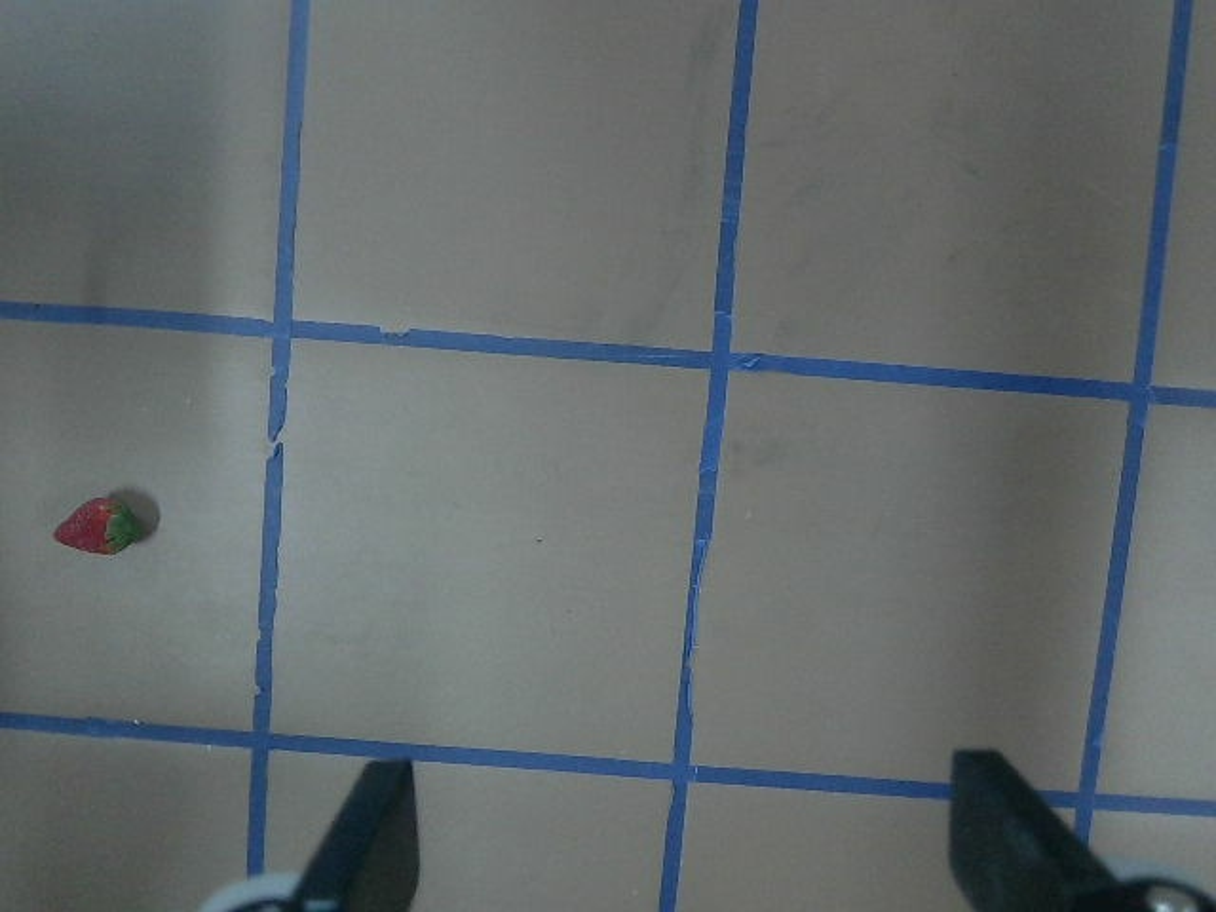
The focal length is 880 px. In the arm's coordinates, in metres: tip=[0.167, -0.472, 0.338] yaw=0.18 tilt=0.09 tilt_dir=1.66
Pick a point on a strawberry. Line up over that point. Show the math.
Strawberry: at (99, 527)
Going straight down, the gripper lands at: (635, 550)
Error right in the picture ≈ -0.285 m
Error up in the picture ≈ 0.021 m
Picture right, in the arm's axes = (cos(yaw), sin(yaw)) = (cos(0.18), sin(0.18)) = (0.984, 0.179)
Picture up, in the arm's axes = (-sin(yaw), cos(yaw)) = (-0.179, 0.984)
Move = error right · picture right + error up · picture up = -0.285 · (0.984, 0.179) + 0.021 · (-0.179, 0.984) = (-0.284, -0.030) m
New position = tip + move = (0.167, -0.472) + (-0.284, -0.030) = (-0.117, -0.502) m
Distance to move = √((-0.284)² + (-0.030)²) = 0.286 m
Lined up already (within 0.02 m)? 0.286 ≥ 0.02, so no
